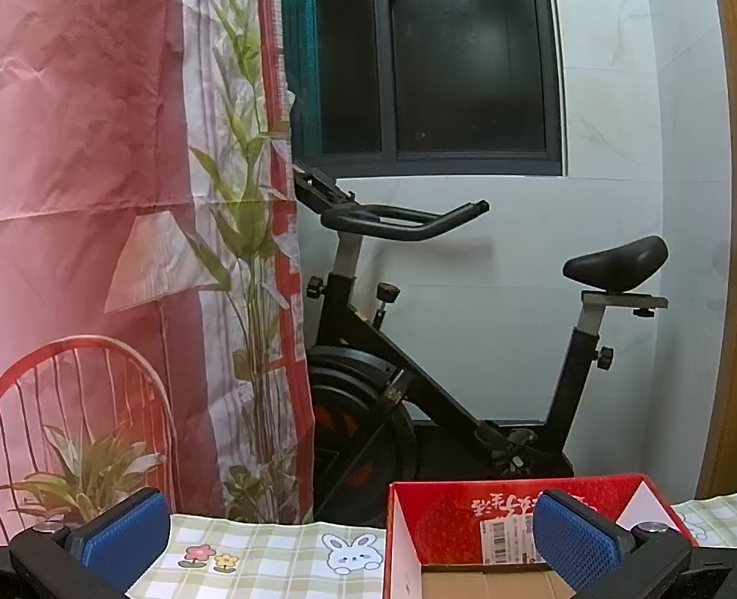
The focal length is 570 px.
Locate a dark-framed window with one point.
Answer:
(436, 16)

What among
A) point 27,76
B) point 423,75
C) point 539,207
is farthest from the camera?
point 423,75

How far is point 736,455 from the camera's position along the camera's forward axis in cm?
86.6

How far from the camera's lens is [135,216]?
711mm

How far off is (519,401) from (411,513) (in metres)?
1.017

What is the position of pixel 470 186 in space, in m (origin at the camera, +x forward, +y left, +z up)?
(1.525, -0.281, 0.313)

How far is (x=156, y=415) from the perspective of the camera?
758 mm

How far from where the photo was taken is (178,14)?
77.5cm

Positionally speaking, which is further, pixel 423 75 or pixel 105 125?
pixel 423 75

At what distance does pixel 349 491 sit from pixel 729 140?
122.3cm

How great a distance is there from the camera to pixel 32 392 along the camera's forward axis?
52.7cm

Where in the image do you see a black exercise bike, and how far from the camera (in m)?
(433, 395), 1.345 m

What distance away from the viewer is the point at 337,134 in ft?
5.713

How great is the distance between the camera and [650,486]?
573 millimetres

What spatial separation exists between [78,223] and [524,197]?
1.187 meters

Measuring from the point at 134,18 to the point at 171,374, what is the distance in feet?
1.718

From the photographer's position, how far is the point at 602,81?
137.4 centimetres

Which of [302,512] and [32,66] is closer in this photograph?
[32,66]

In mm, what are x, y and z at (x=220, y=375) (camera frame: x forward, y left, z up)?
(941, 253, -127)
